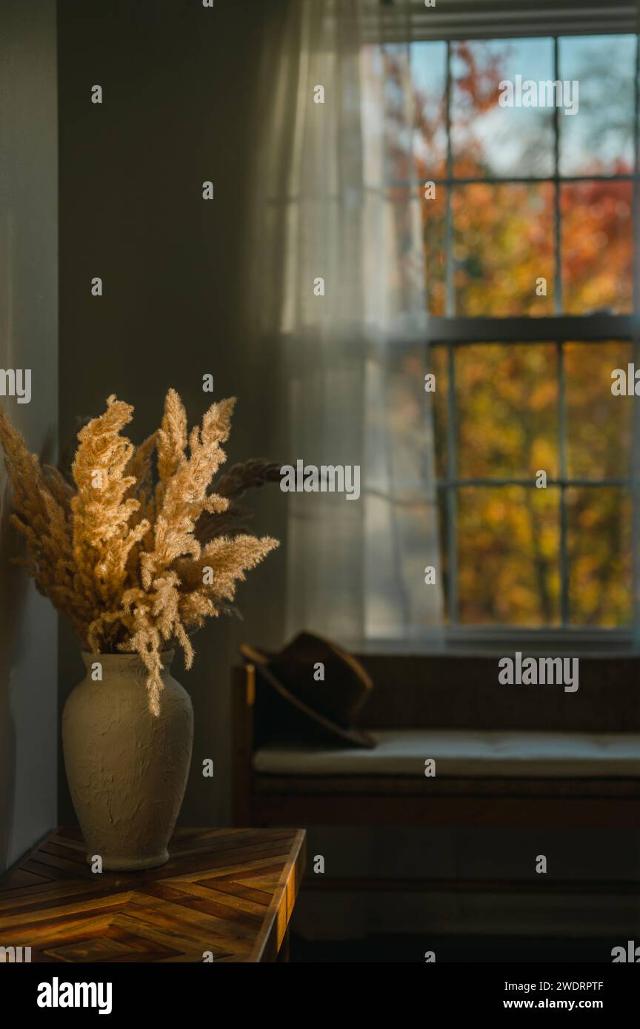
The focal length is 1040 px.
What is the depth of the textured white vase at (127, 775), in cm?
167.6
